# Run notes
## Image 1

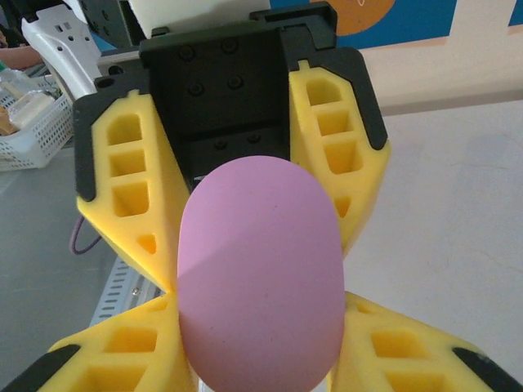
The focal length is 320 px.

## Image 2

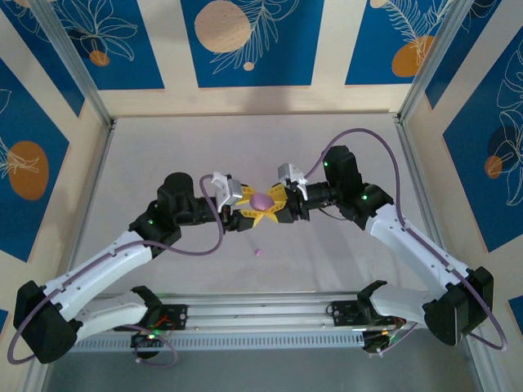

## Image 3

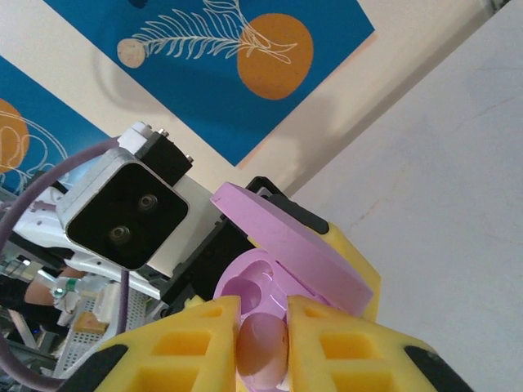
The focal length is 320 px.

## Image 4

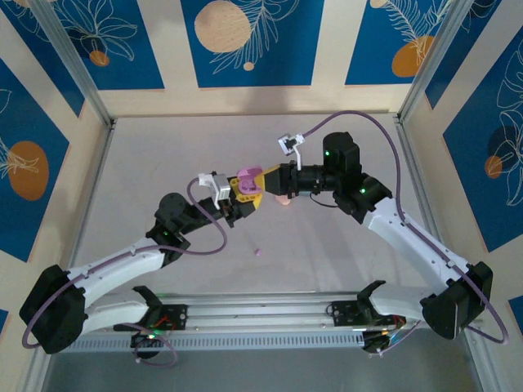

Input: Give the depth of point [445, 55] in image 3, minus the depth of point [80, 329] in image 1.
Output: 29 cm
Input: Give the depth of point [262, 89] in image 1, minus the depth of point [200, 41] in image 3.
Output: -47 cm
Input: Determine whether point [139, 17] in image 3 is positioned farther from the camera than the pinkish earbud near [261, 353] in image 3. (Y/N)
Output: Y
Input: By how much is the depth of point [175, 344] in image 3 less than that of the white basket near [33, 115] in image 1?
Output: 69 cm
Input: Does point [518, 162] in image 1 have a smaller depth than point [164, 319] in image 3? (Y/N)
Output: N
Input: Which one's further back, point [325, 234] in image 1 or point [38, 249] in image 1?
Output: point [38, 249] in image 1
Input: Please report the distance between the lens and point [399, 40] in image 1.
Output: 63 cm
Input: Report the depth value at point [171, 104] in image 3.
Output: 65 cm
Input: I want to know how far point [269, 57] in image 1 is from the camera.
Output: 12 cm
